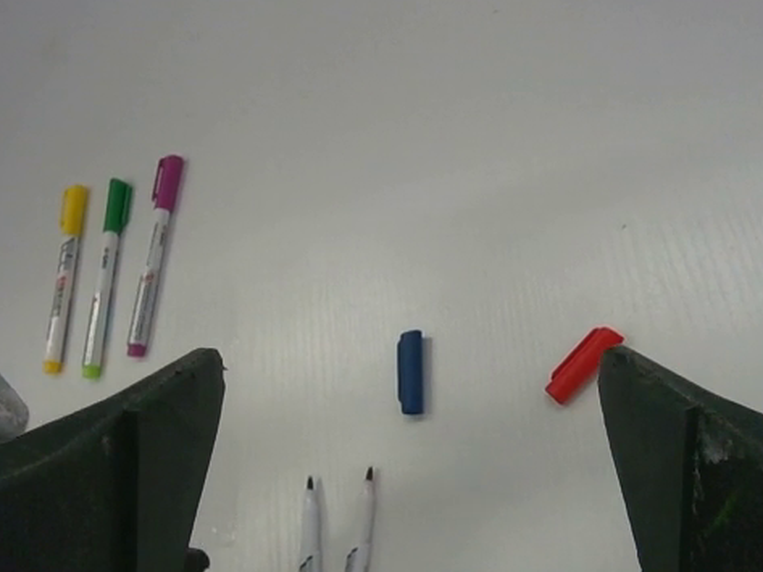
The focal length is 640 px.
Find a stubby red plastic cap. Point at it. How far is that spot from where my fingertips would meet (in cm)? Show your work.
Where the fingertips would meet: at (409, 361), depth ≈ 15.0 cm
Stubby red plastic cap: at (583, 366), depth ≈ 28.7 cm
Forward = object depth - fingertip depth = 28.7 - 15.0 = 13.7 cm
Right of the fingertips ≈ 7.8 cm
Down from the fingertips ≈ 1.7 cm
Total distance = sqrt(forward^2 + right^2 + down^2) = sqrt(13.7^2 + 7.8^2 + 1.7^2) = 15.9 cm
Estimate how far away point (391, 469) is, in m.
0.313
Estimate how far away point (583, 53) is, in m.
0.348
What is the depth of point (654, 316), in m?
0.290
